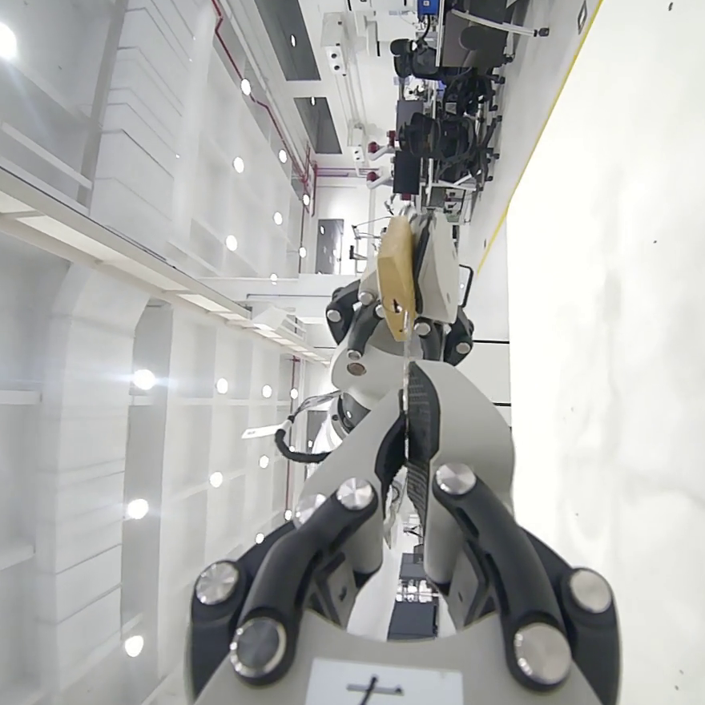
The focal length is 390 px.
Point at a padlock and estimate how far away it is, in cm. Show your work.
Location: (397, 276)
Opposite edges: (393, 217), (399, 340)
Size in pixels = sqrt((399 - 393)**2 + (340 - 217)**2) = 123 px
Physical size ~ 5.4 cm
Distance from the camera = focal length * physical size / size in pixels = 390 * 5.4 / 123 = 17.1 cm
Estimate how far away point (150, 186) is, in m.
3.495
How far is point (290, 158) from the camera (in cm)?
578.5
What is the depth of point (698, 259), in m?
0.199
